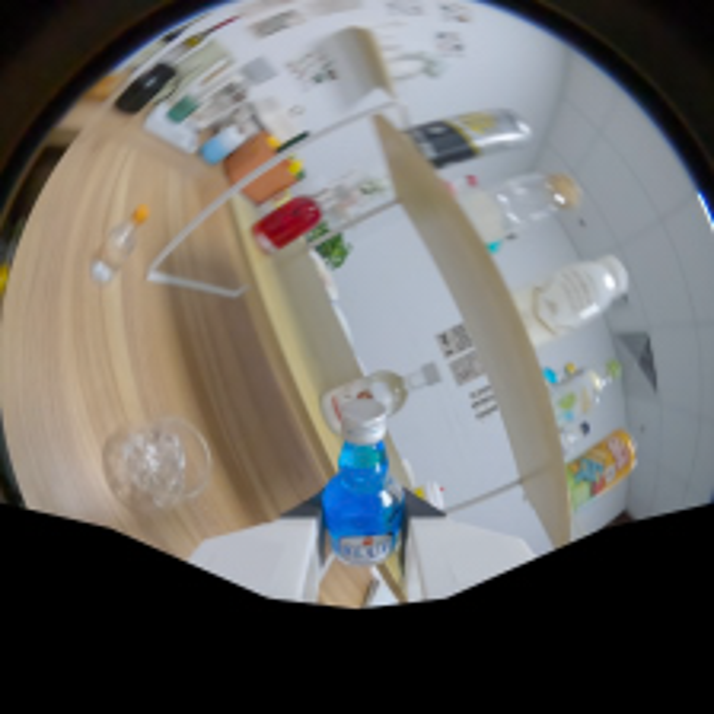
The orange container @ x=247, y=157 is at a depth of 0.55 meters.
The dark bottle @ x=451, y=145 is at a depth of 0.19 meters.
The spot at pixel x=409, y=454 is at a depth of 2.04 meters.
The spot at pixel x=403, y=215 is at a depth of 1.92 meters.
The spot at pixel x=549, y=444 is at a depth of 0.17 meters.
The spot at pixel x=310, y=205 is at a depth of 0.23 meters.
